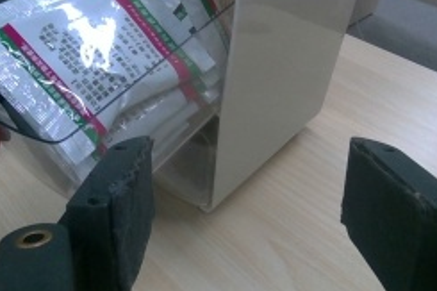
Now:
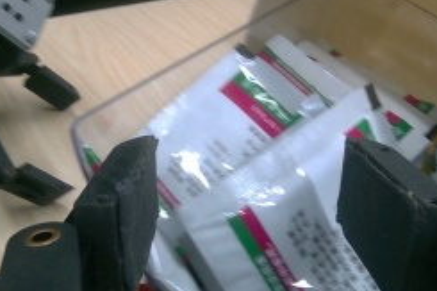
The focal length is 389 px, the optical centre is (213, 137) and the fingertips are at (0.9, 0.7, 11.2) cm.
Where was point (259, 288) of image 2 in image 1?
[18, 70]
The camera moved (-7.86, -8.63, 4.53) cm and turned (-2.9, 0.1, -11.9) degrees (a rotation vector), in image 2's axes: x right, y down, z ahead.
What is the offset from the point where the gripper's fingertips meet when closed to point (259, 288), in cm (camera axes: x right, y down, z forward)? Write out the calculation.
In image 1: (18, 70)
Lens distortion: small
Corrected for the turn = (18, 70) rotated by (2.9, -0.1, 11.9) degrees = (35, 10)
Parallax in y = 10 − 288 = -278 px
Pixels from centre = 10 − 137 = -127 px
Depth = (focal length × move down − pixels from centre × move ahead) / parallax = (389 × (-8.63) − (-127) × 4.53) / (-278) = (-3357.07 − (-575.31)) / (-278) = -2781.76 / (-278) = 10.0 cm
Right of the camera = (x − centre x) × depth / focal length = (259 − 213) × 10.0 / 389 = 1.2 cm
Down from the camera = (y − centre y) × depth / focal length = (288 − 137) × 10.0 / 389 = 3.9 cm
Offset = (right, down, depth) − fingertips = (1.2, 3.9, 10.0) − (0.9, 0.7, 11.2) = (0.3, 3.2, -1.2) cm
If I closed now, would that point be between the fingertips? no
